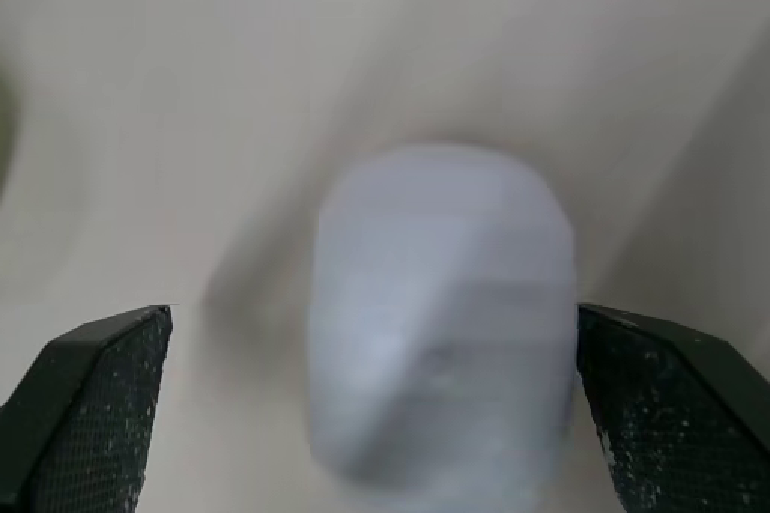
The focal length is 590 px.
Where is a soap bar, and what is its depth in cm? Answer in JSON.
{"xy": [441, 325], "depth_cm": 7.9}
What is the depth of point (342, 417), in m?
0.082
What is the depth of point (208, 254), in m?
0.118
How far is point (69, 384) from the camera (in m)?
0.067
